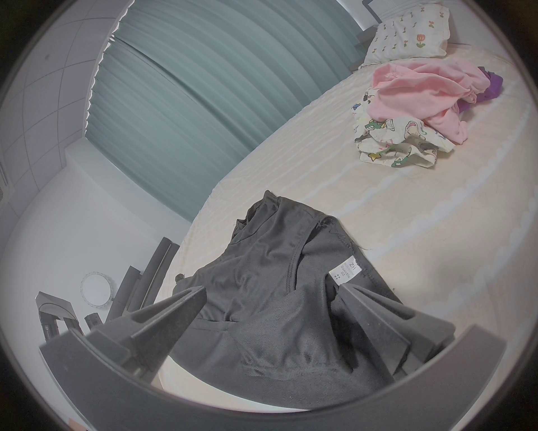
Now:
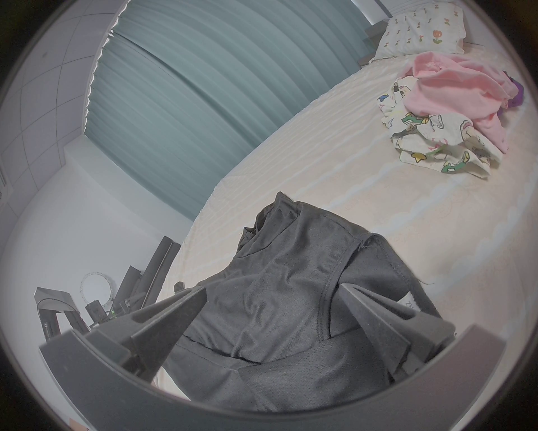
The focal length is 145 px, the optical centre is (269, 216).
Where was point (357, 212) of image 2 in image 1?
[321, 202]
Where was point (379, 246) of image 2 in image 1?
[333, 224]
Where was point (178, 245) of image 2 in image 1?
[177, 245]
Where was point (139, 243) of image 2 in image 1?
[139, 244]
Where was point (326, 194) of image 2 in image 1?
[302, 190]
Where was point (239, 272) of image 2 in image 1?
[232, 255]
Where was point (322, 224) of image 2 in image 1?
[295, 212]
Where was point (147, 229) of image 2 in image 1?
[147, 230]
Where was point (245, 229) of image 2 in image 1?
[238, 221]
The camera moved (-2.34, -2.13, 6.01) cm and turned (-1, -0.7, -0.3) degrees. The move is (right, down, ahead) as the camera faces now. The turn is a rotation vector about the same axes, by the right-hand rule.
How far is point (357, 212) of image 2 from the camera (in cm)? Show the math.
Match in image 1: (321, 202)
Lens distortion: too large to triangulate
Estimated depth ≈ 16.9 cm
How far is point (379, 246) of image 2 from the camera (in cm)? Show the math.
Match in image 1: (333, 224)
Lens distortion: too large to triangulate
Estimated depth ≈ 12.0 cm
